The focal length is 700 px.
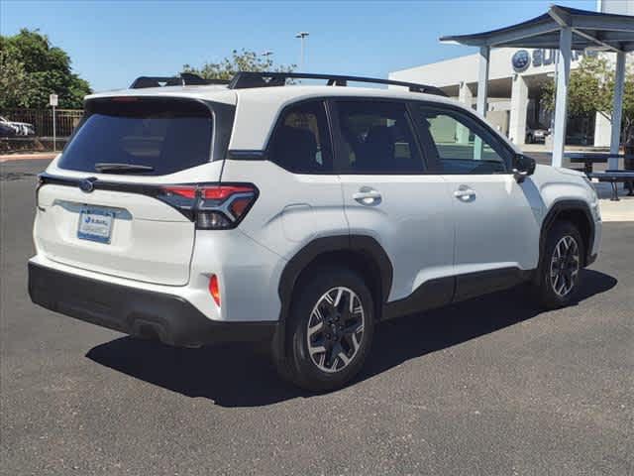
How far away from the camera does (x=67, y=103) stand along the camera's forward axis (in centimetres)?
5053

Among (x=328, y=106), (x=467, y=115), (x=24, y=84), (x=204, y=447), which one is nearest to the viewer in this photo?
(x=204, y=447)

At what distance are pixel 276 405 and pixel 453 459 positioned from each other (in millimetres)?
1138

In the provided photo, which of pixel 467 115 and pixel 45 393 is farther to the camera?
pixel 467 115

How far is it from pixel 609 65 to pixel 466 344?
1816 inches

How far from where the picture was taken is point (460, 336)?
5480 mm

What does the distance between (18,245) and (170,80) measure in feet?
19.5

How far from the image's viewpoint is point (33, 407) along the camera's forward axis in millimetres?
4160

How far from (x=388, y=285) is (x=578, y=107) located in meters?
46.9

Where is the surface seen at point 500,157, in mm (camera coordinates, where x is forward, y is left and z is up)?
(5469, -1430, 628)

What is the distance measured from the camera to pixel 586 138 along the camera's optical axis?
61938 millimetres

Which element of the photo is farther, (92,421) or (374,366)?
(374,366)

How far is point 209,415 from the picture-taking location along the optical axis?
400 cm

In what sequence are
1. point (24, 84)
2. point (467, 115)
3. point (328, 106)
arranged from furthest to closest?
1. point (24, 84)
2. point (467, 115)
3. point (328, 106)

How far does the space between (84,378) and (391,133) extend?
8.53 feet

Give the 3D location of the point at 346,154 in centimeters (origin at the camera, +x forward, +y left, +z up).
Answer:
(435, -18, 52)

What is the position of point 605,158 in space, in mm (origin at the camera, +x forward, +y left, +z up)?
(16578, -6811, 1881)

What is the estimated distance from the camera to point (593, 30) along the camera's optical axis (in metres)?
14.6

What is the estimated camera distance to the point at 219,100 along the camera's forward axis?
3824 millimetres

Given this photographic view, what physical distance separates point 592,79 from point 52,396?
152 feet

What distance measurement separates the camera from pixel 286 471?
11.0 ft

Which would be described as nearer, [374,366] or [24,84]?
[374,366]

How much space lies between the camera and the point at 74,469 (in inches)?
133
